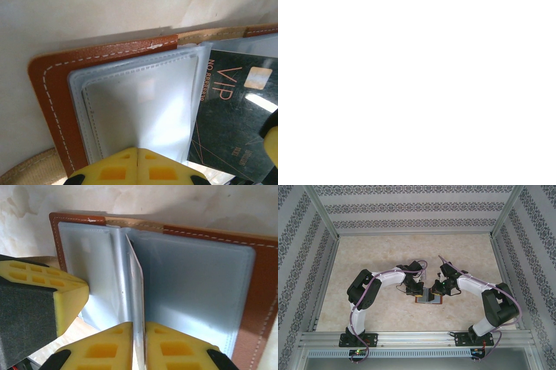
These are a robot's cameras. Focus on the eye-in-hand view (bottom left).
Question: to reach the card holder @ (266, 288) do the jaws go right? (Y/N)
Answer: Y

